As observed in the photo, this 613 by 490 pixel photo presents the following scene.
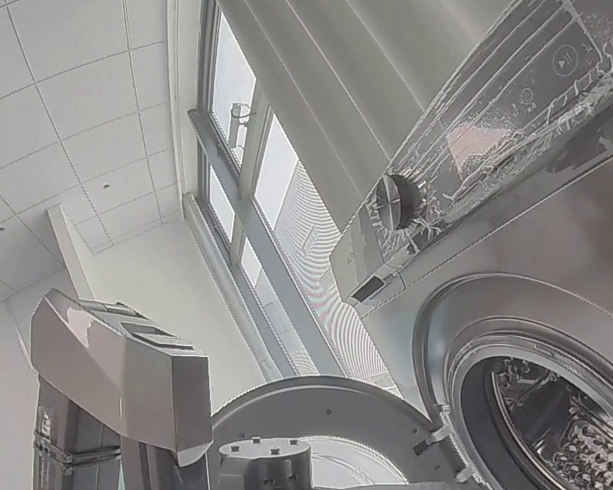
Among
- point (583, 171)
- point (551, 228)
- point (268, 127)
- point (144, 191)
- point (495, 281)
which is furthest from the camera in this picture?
point (144, 191)

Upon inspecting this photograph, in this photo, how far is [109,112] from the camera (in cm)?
287.9

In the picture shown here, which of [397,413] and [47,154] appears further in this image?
[47,154]

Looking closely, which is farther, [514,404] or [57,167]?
[57,167]

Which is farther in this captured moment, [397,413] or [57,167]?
[57,167]

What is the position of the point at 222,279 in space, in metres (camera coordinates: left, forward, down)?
(0.857, 4.193, 0.334)

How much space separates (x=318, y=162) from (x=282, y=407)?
0.979 meters

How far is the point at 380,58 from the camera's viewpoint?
987 mm

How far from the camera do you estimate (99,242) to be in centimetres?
417.3

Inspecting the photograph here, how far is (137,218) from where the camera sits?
4.209m

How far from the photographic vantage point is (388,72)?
980mm

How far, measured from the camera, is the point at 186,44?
269.5 centimetres

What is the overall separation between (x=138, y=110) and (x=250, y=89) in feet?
3.813

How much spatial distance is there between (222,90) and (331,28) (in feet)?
6.005

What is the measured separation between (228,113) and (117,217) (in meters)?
1.857

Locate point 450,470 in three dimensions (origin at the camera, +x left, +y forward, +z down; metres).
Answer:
(-0.202, 0.498, 0.324)

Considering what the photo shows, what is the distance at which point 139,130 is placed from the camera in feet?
10.530

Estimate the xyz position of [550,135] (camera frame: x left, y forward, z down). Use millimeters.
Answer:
(-148, 227, -76)

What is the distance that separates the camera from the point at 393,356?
0.595m

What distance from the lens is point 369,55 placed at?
101.8 centimetres

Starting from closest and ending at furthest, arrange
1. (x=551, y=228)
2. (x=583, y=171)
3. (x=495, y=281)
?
1. (x=583, y=171)
2. (x=551, y=228)
3. (x=495, y=281)

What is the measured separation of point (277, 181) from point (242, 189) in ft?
1.791

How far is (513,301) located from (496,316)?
39mm
